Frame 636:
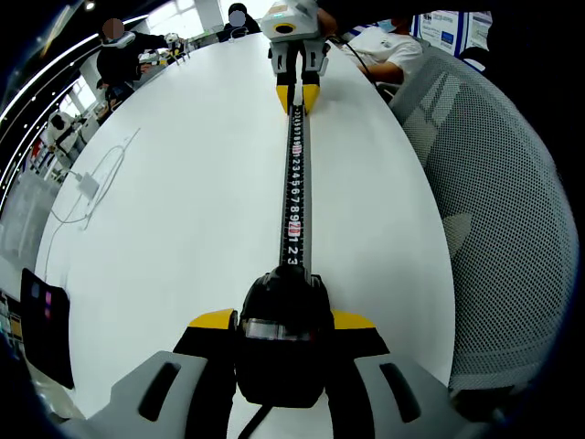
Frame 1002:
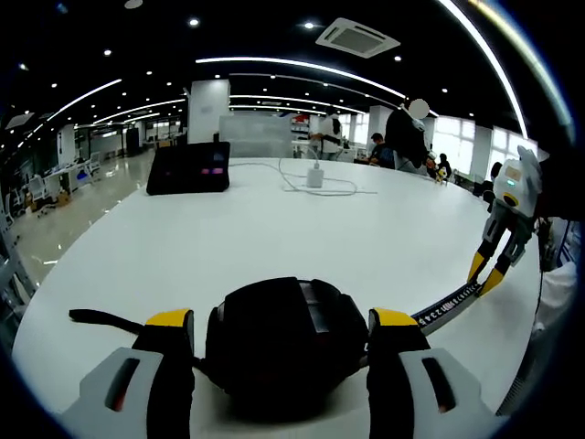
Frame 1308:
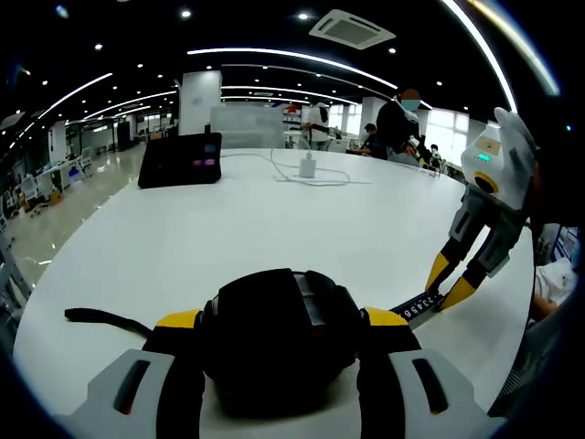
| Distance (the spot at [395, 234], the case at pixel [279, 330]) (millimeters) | 303 |
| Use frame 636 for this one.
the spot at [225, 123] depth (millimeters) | 289 |
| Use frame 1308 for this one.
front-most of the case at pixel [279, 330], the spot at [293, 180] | case at pixel [279, 330] |
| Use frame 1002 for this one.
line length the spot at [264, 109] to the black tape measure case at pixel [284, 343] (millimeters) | 6144 |
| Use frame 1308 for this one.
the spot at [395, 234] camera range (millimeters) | 302 |
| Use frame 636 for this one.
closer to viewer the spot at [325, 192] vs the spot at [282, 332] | spot at [282, 332] |
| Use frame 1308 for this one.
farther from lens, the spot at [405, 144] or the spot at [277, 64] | spot at [277, 64] |
